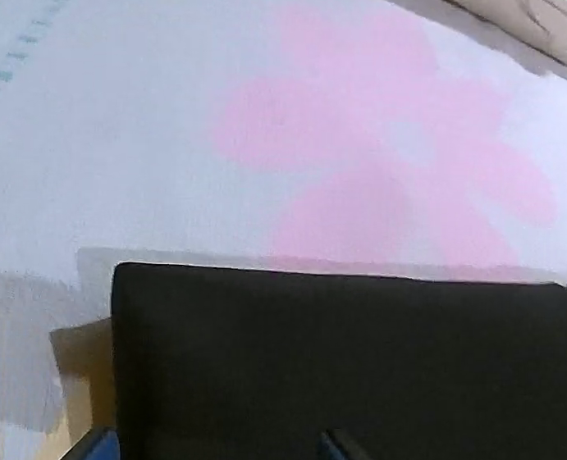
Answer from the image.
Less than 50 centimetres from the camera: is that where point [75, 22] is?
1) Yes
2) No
1
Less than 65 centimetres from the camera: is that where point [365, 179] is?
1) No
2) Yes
2
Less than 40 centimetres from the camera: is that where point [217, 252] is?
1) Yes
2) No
1
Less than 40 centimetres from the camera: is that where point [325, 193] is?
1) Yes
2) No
1
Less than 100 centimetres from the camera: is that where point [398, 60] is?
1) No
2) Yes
2
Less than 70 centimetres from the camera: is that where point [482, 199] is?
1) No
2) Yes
2
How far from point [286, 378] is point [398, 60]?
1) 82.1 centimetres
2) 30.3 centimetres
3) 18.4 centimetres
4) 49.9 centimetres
2
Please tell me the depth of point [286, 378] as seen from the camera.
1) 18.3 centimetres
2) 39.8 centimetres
1
